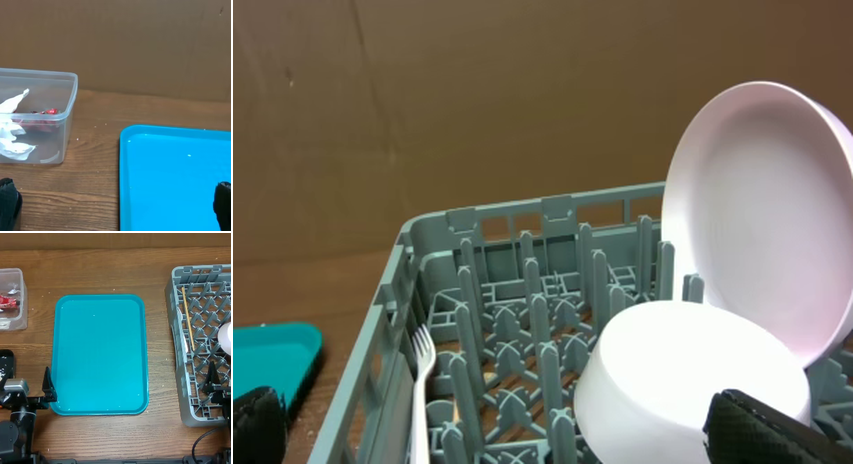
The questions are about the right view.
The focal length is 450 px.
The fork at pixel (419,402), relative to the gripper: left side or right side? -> left
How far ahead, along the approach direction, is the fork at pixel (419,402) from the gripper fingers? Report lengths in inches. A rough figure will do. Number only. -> 7
